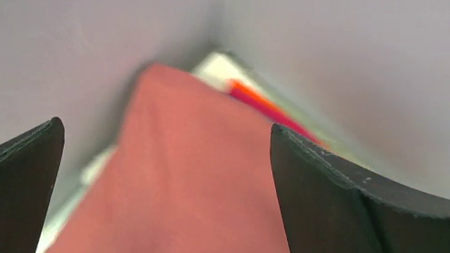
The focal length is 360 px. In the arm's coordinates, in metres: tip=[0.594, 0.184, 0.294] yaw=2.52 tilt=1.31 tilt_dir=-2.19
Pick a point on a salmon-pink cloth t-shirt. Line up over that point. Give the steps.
Salmon-pink cloth t-shirt: at (178, 223)
Spot straight below the gripper: (178, 193)
Error right in the image ≈ -0.001 m
Error up in the image ≈ -0.025 m
Image right, in the arm's axes = (cos(yaw), sin(yaw)) = (cos(2.52), sin(2.52)) = (-0.813, 0.582)
Image up, in the arm's axes = (-sin(yaw), cos(yaw)) = (-0.582, -0.813)
Move = error right × image right + error up × image up = -0.001 × (-0.813, 0.582) + (-0.025) × (-0.582, -0.813) = (0.015, 0.020) m
New position = tip + move = (0.594, 0.184) + (0.015, 0.020) = (0.609, 0.204) m
Length of the move = √(0.015² + 0.020²) = 0.025 m
Lined up to begin with (within 0.02 m)? 0.025 ≥ 0.02, so no
